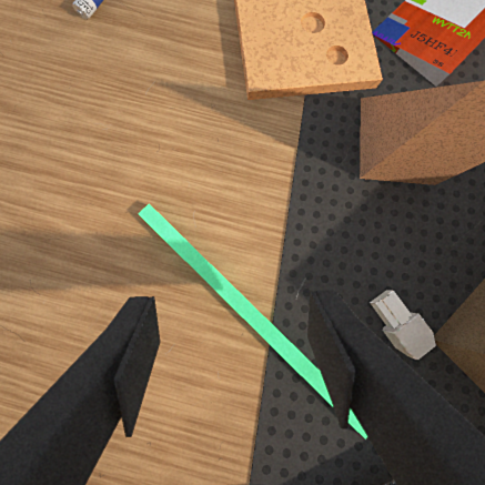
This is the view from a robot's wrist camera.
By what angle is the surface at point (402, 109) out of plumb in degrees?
0 deg

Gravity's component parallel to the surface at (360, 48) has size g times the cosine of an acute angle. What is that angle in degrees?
90 deg

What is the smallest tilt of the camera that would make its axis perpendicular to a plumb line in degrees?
82 deg

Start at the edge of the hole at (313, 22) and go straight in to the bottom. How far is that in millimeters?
3 millimetres

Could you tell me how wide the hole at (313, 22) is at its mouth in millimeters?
15 millimetres

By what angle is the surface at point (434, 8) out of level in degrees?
12 deg

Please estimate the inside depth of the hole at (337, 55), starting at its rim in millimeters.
4 millimetres

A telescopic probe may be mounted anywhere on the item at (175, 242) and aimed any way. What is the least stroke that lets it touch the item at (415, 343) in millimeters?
36 millimetres

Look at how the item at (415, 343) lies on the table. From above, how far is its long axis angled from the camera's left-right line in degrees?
56 deg

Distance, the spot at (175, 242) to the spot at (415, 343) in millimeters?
129 millimetres

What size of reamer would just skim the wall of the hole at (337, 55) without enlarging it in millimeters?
13 millimetres

